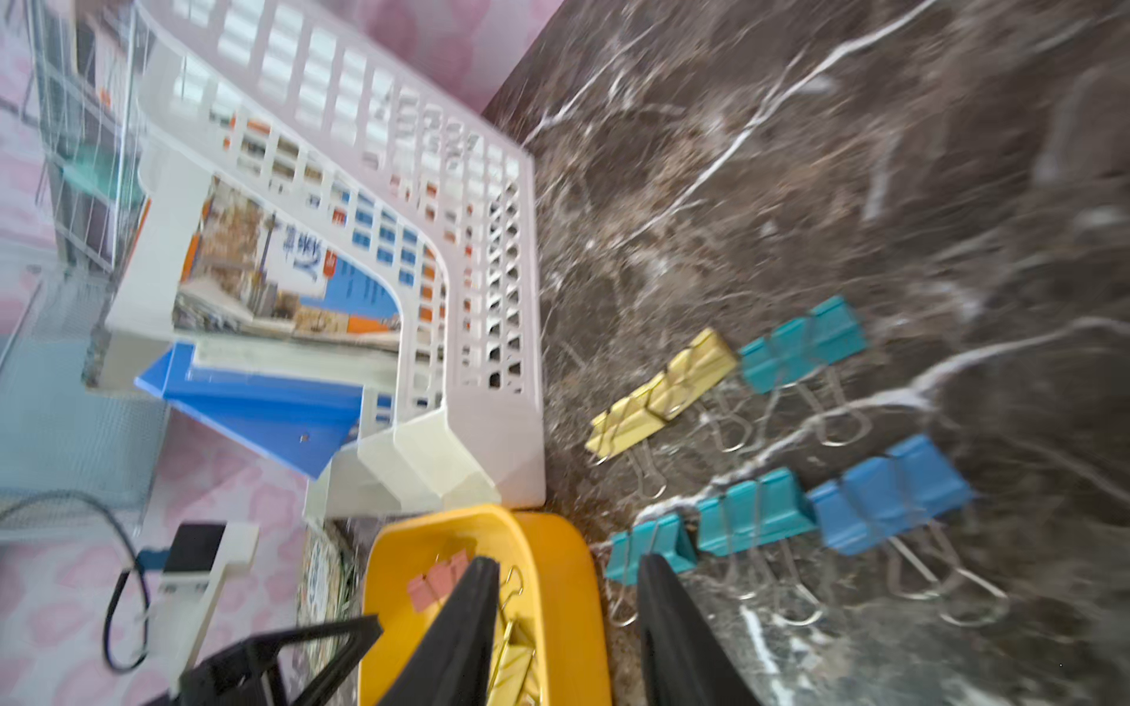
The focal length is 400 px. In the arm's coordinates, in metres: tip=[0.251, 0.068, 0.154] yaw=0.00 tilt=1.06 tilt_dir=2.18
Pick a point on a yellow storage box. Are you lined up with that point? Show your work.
Yellow storage box: at (561, 568)
Spot straight below the gripper: (773, 543)
Gap right in the picture ~ -0.108 m
Gap up in the picture ~ -0.017 m
Picture right, in the arm's axes = (cos(yaw), sin(yaw)) = (cos(0.00), sin(0.00)) = (1.000, 0.000)
Picture up, in the arm's axes = (-sin(yaw), cos(yaw)) = (0.000, 1.000)
Move = gap right * picture right + gap up * picture up = -0.108 * (1.000, 0.000) + (-0.017) * (0.000, 1.000) = (-0.108, -0.017) m
Goal = tip + move = (0.251, 0.068) + (-0.108, -0.017) = (0.143, 0.051) m
Length of the move = sqrt((-0.108)**2 + (-0.017)**2) = 0.109 m
Lined up (within 0.02 m)? 0.109 >= 0.02, so no
